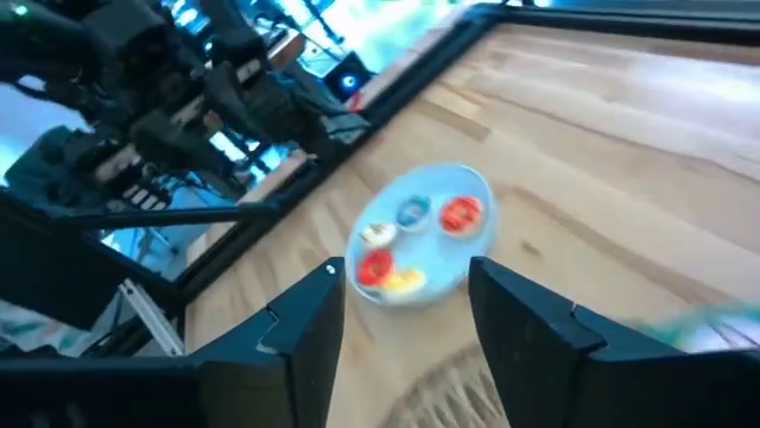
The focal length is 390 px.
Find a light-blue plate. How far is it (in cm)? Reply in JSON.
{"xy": [422, 232], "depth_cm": 44.5}
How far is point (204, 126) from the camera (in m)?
0.320
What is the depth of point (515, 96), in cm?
50.4
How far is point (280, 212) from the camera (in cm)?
64.9
